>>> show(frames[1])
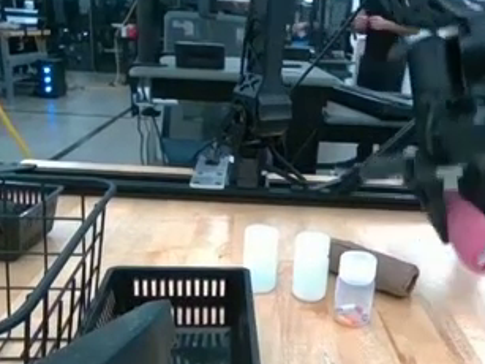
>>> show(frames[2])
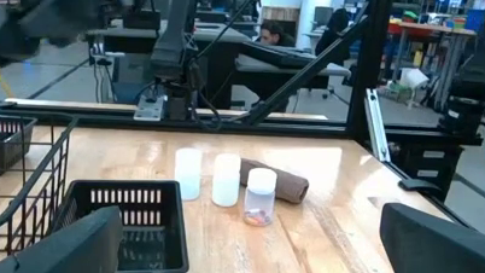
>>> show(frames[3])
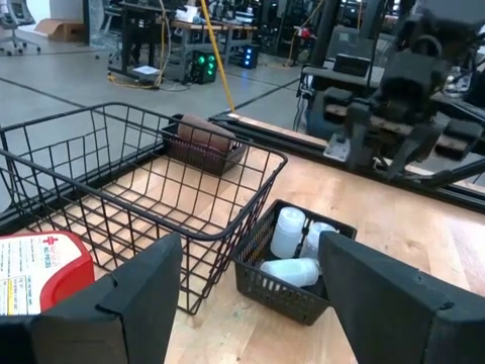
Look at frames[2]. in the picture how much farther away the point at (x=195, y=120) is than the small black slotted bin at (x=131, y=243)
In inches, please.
14.6 inches

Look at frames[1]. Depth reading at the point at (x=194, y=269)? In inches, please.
16.5 inches

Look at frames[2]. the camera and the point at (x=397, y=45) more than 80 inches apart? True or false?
True

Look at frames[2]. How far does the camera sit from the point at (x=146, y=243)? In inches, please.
15.7 inches

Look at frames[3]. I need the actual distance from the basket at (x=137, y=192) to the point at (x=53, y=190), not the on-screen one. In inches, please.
4.7 inches

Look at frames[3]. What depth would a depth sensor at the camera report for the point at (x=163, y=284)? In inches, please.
3.1 inches

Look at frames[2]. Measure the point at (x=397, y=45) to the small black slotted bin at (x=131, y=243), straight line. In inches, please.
172.1 inches

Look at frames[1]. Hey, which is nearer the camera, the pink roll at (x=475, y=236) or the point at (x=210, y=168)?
The pink roll at (x=475, y=236)

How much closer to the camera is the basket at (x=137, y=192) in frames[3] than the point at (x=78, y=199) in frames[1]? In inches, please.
8.9 inches

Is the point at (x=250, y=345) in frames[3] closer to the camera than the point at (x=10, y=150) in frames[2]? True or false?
True

